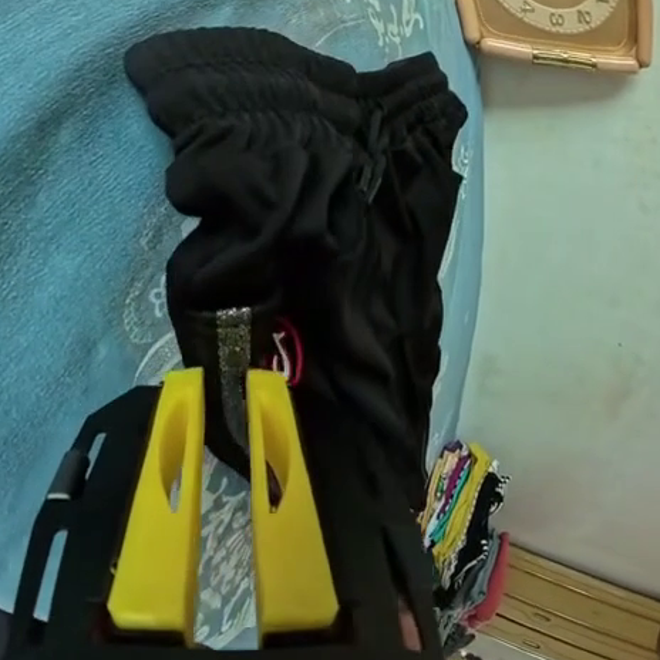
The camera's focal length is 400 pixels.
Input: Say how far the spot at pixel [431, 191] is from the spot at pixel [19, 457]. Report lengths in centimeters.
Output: 43.8
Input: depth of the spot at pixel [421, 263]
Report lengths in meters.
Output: 0.479
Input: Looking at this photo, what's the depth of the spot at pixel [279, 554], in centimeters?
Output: 6.7
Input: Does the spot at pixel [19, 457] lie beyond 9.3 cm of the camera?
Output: Yes.
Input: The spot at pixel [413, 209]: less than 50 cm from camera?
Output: Yes.
